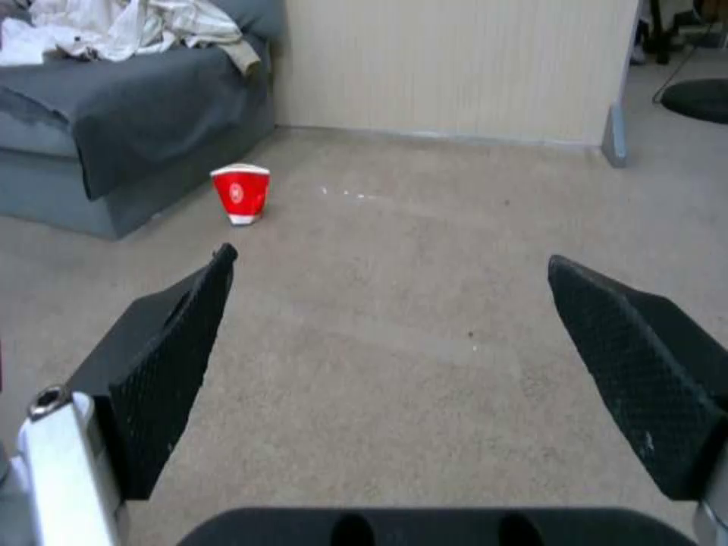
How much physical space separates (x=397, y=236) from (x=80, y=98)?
2.373 ft

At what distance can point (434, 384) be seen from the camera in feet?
1.84

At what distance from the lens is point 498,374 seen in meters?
0.56

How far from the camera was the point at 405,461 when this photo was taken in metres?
0.47

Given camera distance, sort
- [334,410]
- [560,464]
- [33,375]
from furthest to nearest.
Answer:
[33,375] > [334,410] > [560,464]

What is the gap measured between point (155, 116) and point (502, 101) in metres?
1.03

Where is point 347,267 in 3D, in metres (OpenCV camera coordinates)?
(-0.035, -0.009, 0.798)

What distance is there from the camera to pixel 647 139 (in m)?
1.20

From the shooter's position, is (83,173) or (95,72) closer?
(83,173)

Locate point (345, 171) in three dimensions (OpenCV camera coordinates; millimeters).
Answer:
(-59, -238, 1161)

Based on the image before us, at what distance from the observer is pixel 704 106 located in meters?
1.30

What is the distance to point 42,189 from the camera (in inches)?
37.77

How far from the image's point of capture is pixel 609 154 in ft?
3.62

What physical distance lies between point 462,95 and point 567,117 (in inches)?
13.10

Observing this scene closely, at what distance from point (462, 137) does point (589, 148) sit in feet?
1.30

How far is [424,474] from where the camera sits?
1.508ft

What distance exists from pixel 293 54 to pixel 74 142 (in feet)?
2.62

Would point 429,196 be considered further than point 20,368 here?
Yes

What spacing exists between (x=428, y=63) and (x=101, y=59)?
970 millimetres

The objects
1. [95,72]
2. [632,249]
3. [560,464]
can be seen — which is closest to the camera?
[560,464]

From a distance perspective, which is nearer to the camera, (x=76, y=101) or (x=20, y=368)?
(x=20, y=368)

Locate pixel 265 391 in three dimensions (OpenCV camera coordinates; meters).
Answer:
(-0.152, 0.138, 0.574)

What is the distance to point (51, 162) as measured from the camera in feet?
2.93
